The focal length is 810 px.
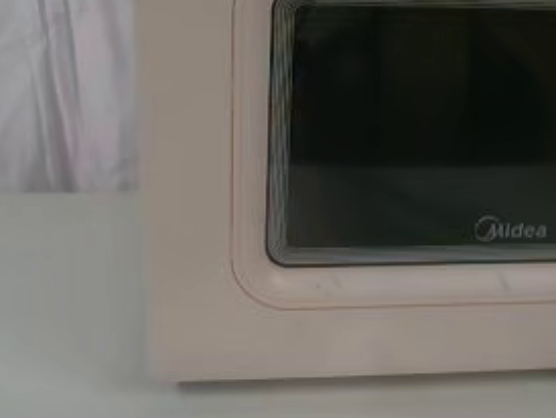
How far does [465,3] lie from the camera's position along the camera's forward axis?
0.320m

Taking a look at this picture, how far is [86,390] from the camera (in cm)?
40.1

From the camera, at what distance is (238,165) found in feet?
1.101

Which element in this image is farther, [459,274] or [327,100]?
[459,274]

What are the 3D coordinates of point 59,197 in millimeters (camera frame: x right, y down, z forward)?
(-165, -9, 612)

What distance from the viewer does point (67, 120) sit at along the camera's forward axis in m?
0.676

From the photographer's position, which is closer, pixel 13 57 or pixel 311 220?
pixel 311 220

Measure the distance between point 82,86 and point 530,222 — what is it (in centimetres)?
42.0

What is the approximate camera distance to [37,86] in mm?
663

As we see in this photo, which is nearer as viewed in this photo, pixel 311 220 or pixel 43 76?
pixel 311 220

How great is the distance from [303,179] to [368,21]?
72mm

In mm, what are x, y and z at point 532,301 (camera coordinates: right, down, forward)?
(121, 44, 381)

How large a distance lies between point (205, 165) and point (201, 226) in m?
0.028

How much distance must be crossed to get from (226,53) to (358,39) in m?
0.054

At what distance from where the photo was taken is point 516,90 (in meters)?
0.341

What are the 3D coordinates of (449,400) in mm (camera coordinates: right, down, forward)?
(84, 94, 395)

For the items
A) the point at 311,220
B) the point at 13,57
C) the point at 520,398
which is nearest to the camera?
the point at 311,220

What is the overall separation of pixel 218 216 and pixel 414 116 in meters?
0.094

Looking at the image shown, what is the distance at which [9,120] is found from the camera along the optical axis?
2.206ft

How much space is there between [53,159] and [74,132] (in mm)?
30

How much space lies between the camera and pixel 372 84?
1.088 ft

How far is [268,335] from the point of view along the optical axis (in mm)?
374

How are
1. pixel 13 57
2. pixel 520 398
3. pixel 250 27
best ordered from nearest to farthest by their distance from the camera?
1. pixel 250 27
2. pixel 520 398
3. pixel 13 57
